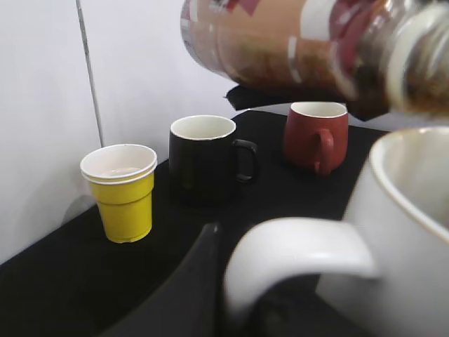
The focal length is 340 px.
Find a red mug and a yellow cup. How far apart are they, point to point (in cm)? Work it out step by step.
Red mug: pixel (316, 140), depth ≈ 47.6 cm
Yellow cup: pixel (119, 192), depth ≈ 32.9 cm
Gap across the image ≈ 23.3 cm
Depth gap = 47.6 − 32.9 = 14.7 cm
Total distance = √(gap across the image² + depth gap²) = √(23.3² + 14.7²) = 27.5 cm
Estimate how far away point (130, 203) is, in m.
0.341
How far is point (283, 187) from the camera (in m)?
0.462
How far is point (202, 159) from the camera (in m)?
0.402
